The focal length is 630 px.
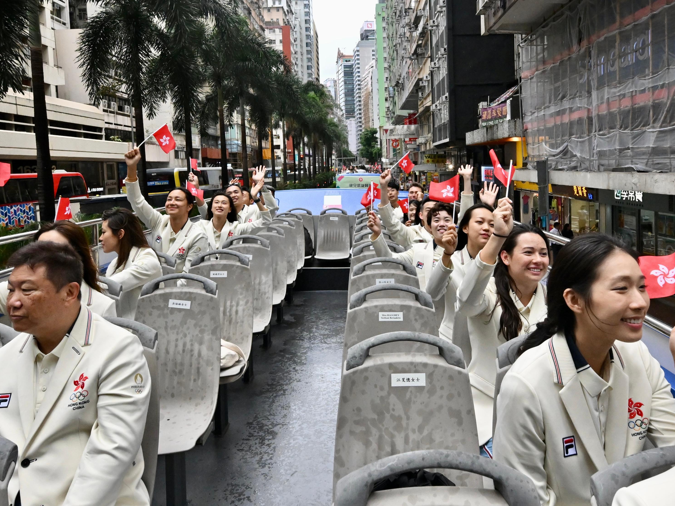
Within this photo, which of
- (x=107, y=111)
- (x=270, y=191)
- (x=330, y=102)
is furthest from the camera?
(x=330, y=102)

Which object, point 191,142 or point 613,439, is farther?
point 191,142

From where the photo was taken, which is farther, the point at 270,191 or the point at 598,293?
the point at 270,191

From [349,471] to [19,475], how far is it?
124 cm

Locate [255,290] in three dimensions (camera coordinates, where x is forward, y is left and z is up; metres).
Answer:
(6.43, 0.83, -0.38)

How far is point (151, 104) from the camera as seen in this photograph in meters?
21.4

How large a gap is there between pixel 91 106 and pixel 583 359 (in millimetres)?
50185

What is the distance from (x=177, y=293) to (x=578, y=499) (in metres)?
2.65

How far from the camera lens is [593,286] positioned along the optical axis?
2.05m

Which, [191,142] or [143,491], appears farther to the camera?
[191,142]

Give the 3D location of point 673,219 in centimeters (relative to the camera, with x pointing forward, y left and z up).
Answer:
(1271, -679, 67)

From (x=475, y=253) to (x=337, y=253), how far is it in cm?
719

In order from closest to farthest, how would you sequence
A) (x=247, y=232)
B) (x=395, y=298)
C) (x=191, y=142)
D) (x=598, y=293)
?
(x=598, y=293) < (x=395, y=298) < (x=247, y=232) < (x=191, y=142)

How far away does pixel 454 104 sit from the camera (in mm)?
31769

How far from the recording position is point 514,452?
6.61 ft

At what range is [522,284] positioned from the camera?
10.8 feet

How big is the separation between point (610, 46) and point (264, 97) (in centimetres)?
2319

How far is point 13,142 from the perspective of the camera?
107ft

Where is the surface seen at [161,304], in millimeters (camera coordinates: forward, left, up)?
(3942, 1087, -321)

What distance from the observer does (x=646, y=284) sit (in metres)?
2.87

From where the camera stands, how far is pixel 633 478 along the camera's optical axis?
5.03ft

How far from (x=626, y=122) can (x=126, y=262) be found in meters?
12.0

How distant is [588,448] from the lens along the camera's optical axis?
78.9 inches
